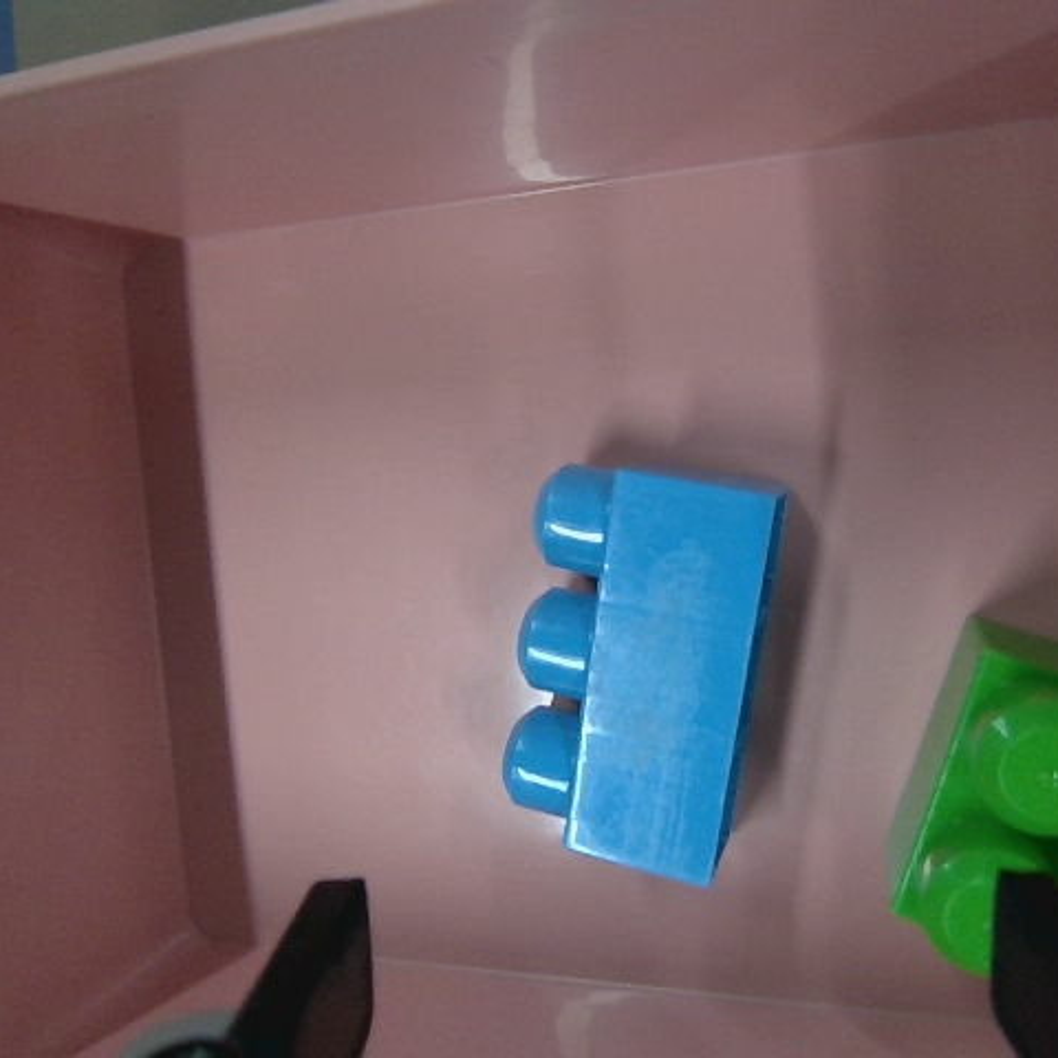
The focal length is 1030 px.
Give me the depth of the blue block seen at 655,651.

23.9 centimetres

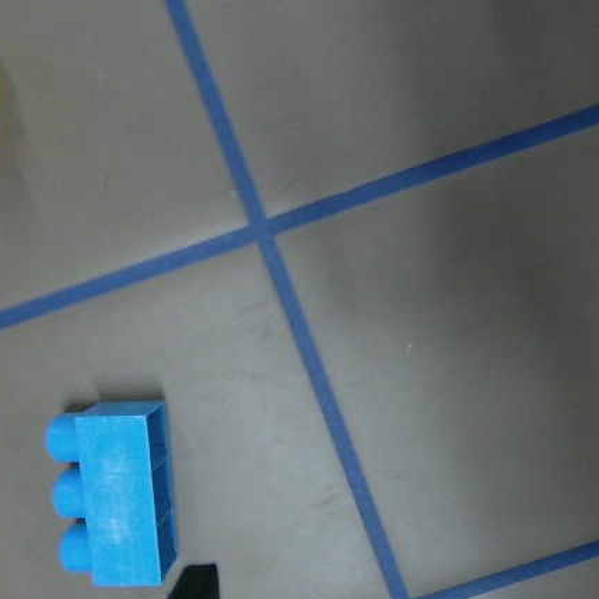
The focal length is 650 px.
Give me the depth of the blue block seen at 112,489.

34.6 centimetres

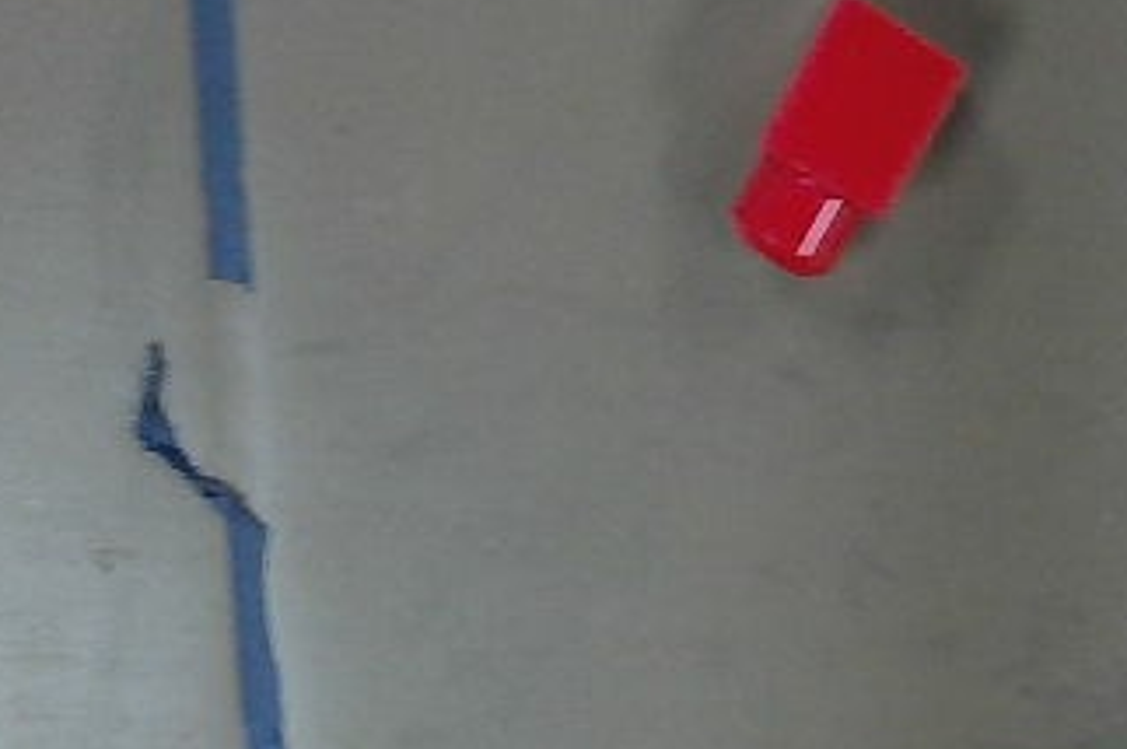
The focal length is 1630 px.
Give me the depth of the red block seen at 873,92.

35.0 centimetres

